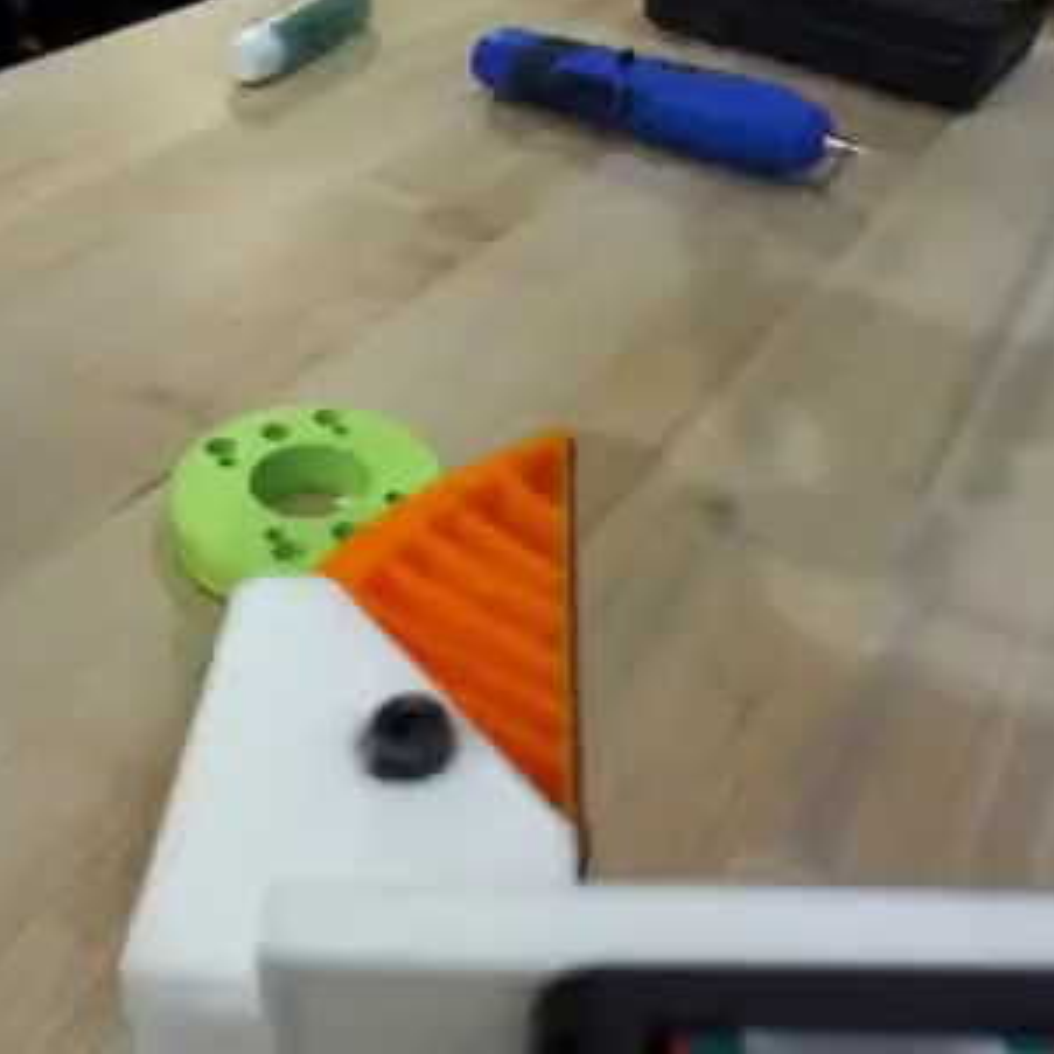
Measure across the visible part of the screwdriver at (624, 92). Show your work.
True span: about 21.8 cm
Edges: (475, 55), (856, 151)
Apparent span = sqrt((856 - 475)^2 + (151 - 55)^2) = 393 px
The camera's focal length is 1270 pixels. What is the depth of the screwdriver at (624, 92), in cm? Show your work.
Depth = focal length * true span / apparent span = 1270 * 21.8 / 393 = 70.4 cm
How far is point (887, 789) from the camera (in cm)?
35.9
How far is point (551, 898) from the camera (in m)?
0.11
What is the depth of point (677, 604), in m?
0.41
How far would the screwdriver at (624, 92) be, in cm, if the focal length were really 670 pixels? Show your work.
Depth = focal length * true span / apparent span = 670 * 21.8 / 393 = 37.2 cm
